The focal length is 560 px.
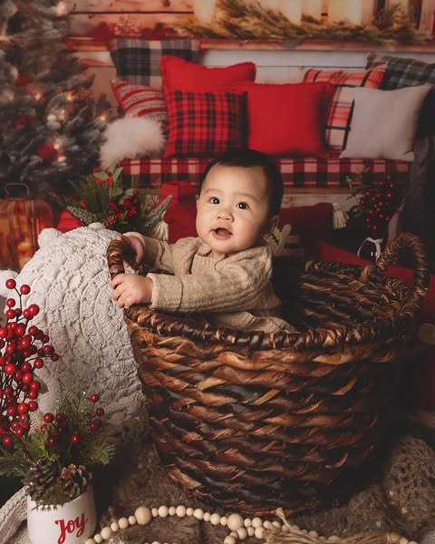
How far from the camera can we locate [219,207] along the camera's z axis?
0.99 metres

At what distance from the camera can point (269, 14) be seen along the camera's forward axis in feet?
10.2

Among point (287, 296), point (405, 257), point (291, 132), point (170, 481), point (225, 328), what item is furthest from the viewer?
point (291, 132)

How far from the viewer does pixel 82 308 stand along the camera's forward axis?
1.05 meters

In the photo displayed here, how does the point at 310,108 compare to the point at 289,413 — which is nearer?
the point at 289,413

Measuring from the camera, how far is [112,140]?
2869mm

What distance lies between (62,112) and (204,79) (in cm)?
78

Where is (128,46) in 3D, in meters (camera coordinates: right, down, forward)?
(-0.49, -1.22, 3.06)

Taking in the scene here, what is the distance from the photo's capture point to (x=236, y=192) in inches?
38.7

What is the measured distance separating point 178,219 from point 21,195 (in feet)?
6.64

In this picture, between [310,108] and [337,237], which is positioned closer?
[337,237]

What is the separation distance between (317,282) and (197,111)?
1.76m

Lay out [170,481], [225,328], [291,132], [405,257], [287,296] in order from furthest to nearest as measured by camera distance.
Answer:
[291,132]
[405,257]
[287,296]
[170,481]
[225,328]

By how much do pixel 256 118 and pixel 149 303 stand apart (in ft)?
7.03

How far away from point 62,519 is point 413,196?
7.52 ft

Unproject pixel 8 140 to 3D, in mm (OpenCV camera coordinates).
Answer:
(-1095, -687, 2955)

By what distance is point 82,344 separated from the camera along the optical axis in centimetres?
106

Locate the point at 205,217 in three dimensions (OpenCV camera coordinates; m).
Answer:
(-0.02, -0.10, 1.00)

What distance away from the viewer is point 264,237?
115 cm

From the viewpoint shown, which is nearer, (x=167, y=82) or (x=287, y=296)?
(x=287, y=296)

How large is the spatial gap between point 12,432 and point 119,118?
8.54ft

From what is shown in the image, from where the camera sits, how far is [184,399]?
805mm

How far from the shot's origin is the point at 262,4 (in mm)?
3102
